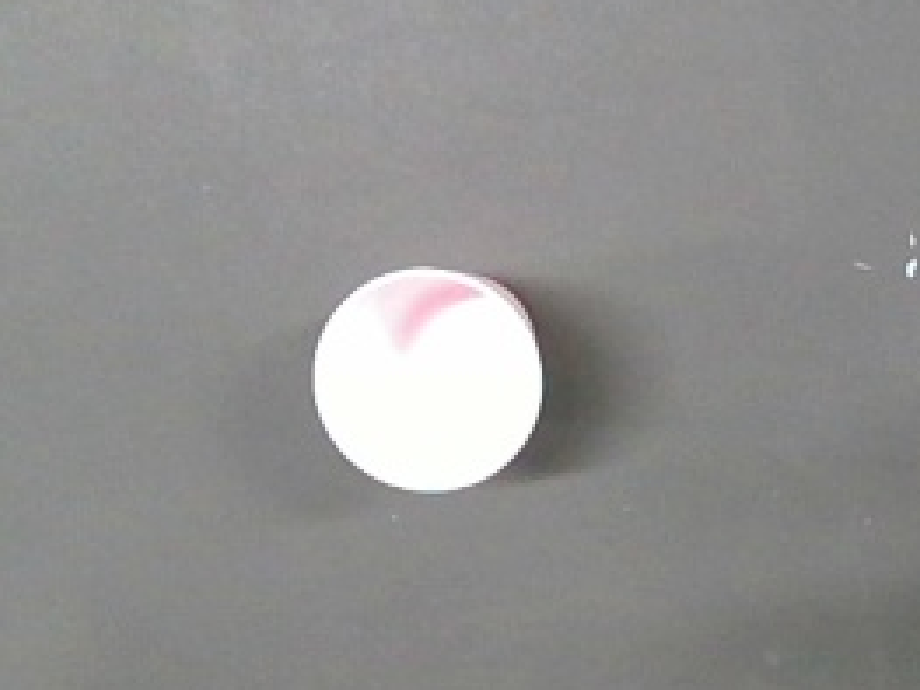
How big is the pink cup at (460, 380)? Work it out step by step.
Physical span: about 7.7 cm
Endpoints: (313, 380), (543, 380)
Span in the image = 543 - 313 = 230 px
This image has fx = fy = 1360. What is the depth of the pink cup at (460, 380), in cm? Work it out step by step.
Distance = focal length * physical span / span in the image = 1360 * 7.7 / 230 = 45.5 cm
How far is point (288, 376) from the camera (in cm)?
53.2
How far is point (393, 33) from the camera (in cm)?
50.1
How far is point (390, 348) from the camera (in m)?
0.462
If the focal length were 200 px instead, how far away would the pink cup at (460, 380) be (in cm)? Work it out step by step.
Distance = focal length * physical span / span in the image = 200 * 7.7 / 230 = 6.7 cm
